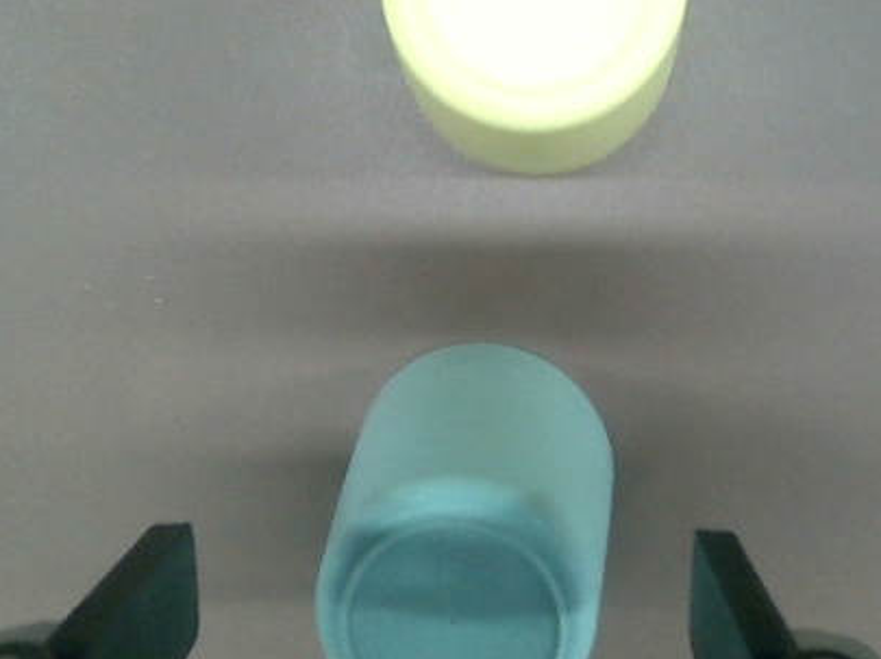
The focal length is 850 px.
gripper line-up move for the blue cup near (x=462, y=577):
right 0.2 cm, down 0.4 cm
